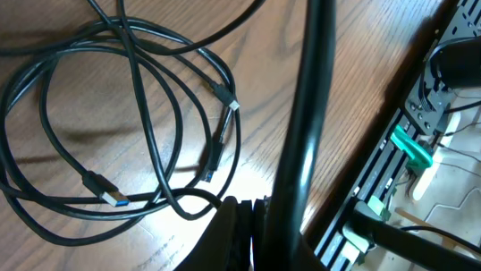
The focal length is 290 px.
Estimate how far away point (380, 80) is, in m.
0.390
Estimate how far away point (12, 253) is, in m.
0.216
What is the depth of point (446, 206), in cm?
174.5
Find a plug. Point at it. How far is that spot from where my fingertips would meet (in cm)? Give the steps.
Where the fingertips would meet: pixel (249, 213), depth ≈ 9.5 cm
Plug: pixel (94, 181), depth ≈ 22.0 cm
Forward = object depth - fingertip depth = 22.0 - 9.5 = 12.5 cm
Right of the fingertips ≈ -12.0 cm
Down from the fingertips ≈ 2.0 cm
Distance = √(forward² + right² + down²) = √(12.5² + (-12.0)² + 2.0²) = 17.4 cm
